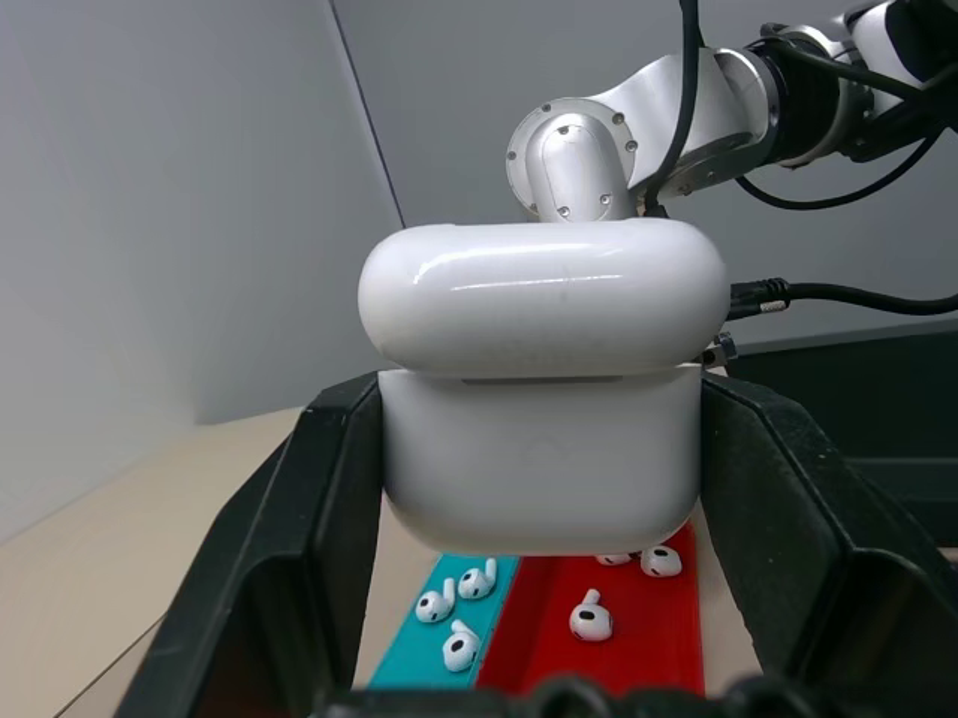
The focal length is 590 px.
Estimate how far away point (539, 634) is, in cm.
25.3
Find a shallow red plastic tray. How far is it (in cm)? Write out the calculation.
Pixel: (653, 649)
Opposite edges: (502, 613), (698, 610)
Size in pixels = sqrt((698 - 502)^2 + (613 - 610)^2) = 196 px
Real size ≈ 8.0 cm
Depth = focal length * real size / size in pixels = 590 * 8.0 / 196 = 24.1 cm
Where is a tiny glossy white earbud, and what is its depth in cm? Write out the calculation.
Pixel: (590, 621)
Opposite edges: (571, 627), (607, 609)
Size in pixels = sqrt((607 - 571)^2 + (627 - 609)^2) = 40 px
Real size ≈ 1.7 cm
Depth = focal length * real size / size in pixels = 590 * 1.7 / 40 = 25.1 cm
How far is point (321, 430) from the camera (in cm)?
7.8
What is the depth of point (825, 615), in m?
0.061
